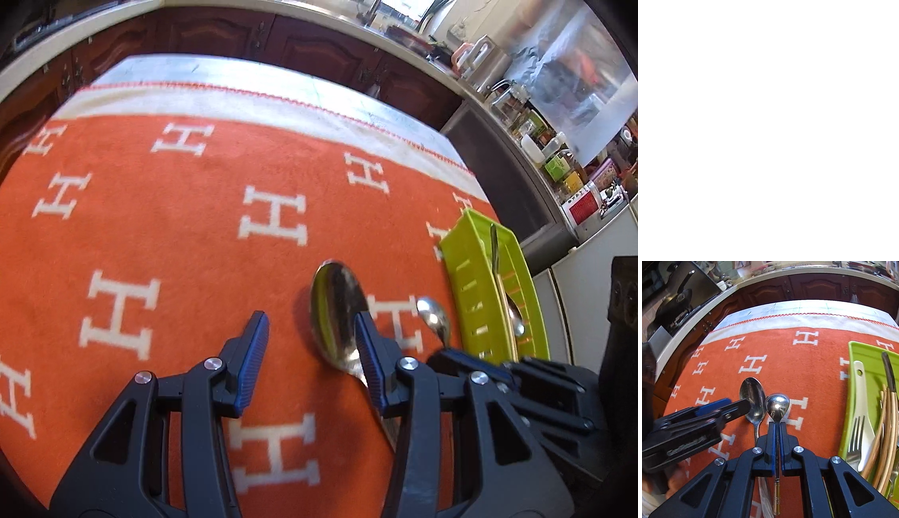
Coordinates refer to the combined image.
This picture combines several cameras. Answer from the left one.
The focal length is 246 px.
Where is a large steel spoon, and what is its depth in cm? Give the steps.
Position in the image: (339, 307)
Opposite edges: (337, 369), (340, 262)
Size in pixels = sqrt((340 - 337)**2 + (369 - 262)**2) = 107 px
True size ~ 5.8 cm
Depth = focal length * true size / size in pixels = 246 * 5.8 / 107 = 13.3 cm
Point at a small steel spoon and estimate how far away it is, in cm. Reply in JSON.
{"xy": [435, 319], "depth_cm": 12.4}
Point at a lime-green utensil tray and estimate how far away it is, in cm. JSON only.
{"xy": [466, 255], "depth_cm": 18.3}
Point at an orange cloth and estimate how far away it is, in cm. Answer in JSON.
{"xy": [159, 224], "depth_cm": 13.1}
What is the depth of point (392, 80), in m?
0.67
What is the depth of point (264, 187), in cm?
17.4
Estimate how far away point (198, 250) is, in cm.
13.3
